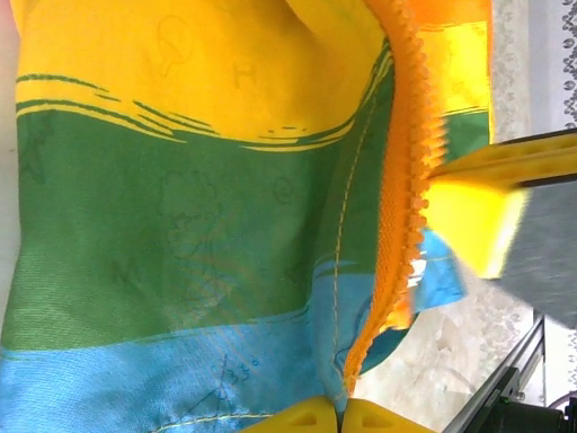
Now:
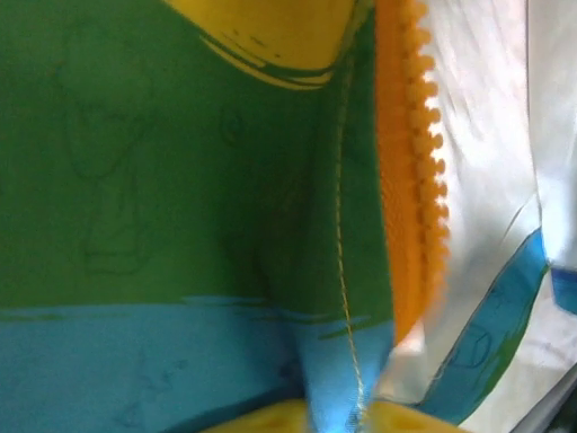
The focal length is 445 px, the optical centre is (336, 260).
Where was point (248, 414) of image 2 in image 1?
on the gripper
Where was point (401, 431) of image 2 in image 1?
on the gripper
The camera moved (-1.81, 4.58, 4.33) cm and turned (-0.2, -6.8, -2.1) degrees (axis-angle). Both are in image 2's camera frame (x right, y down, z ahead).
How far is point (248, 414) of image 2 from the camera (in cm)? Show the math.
Same point in image 1: it moves with the camera, so can't triangulate
Estimated depth ≈ 8.4 cm
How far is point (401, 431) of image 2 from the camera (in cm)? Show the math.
Same point in image 1: it moves with the camera, so can't triangulate
Estimated depth ≈ 7.7 cm
